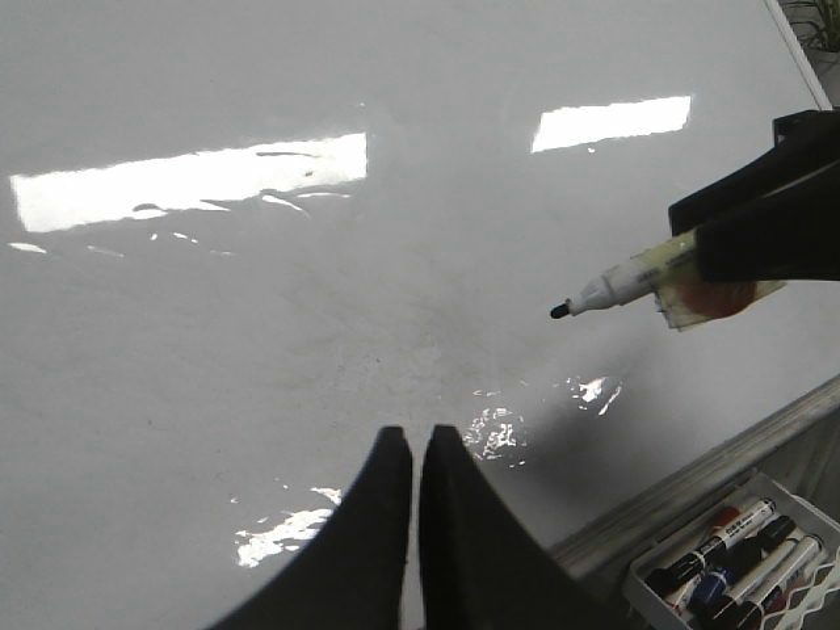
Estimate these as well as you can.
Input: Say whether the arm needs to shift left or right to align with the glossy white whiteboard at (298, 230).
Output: left
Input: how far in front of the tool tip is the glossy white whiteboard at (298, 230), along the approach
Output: 0.189 m
